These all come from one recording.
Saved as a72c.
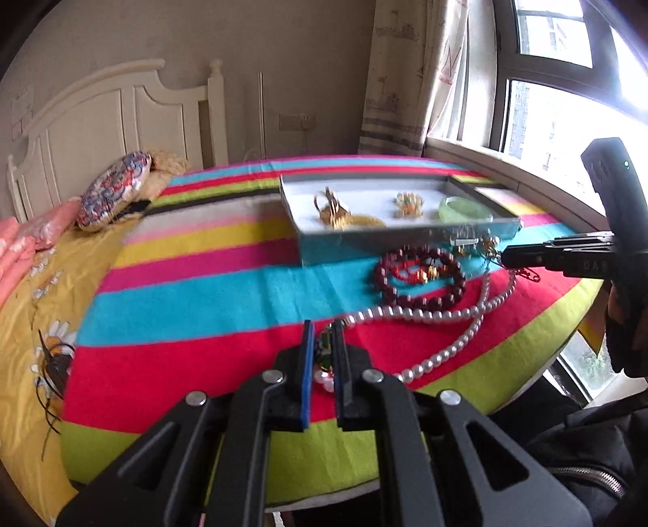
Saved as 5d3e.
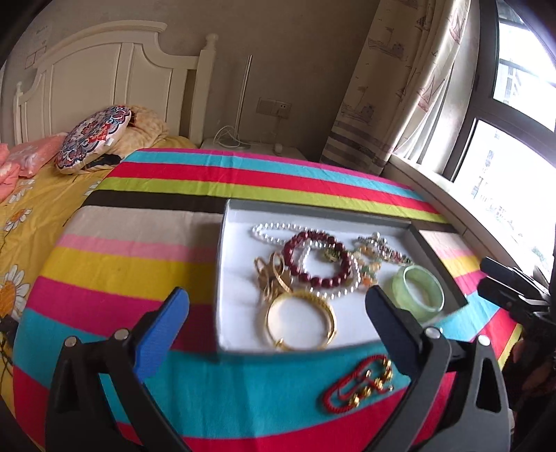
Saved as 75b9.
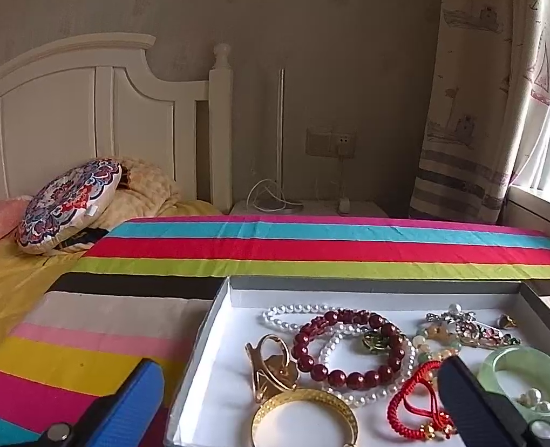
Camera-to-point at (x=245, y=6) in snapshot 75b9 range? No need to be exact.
989 millimeters

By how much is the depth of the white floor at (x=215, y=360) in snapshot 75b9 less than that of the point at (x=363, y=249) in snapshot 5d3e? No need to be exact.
40 millimeters

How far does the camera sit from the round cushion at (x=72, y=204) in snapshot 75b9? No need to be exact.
742 millimeters

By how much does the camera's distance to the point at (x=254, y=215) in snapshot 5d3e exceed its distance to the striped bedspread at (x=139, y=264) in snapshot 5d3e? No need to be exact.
78 millimeters

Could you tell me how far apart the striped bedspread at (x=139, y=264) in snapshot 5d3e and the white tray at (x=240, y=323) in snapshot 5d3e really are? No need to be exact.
114 millimeters

